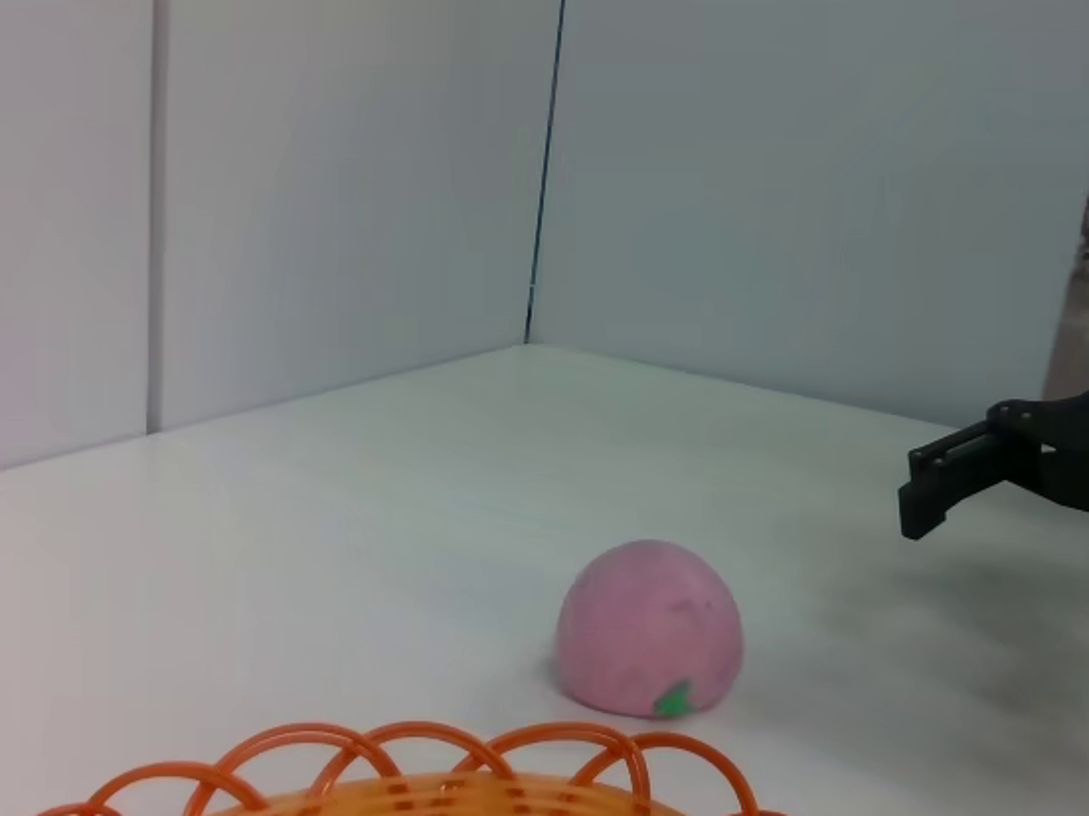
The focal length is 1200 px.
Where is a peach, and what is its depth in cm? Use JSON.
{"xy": [649, 629], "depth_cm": 37.1}
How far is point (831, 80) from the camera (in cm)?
80.6
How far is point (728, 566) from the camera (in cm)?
52.3
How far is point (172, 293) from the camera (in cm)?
59.9
